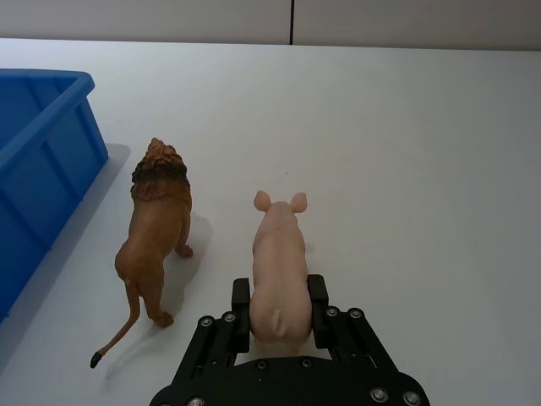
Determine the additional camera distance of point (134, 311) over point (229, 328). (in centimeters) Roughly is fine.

3 centimetres farther.

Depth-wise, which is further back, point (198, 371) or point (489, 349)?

Looks like point (489, 349).

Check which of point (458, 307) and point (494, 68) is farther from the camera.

Point (494, 68) is the farther one.

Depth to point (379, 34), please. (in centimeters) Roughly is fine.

Maybe 47 centimetres.

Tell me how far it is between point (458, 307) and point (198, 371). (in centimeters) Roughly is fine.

~16 centimetres

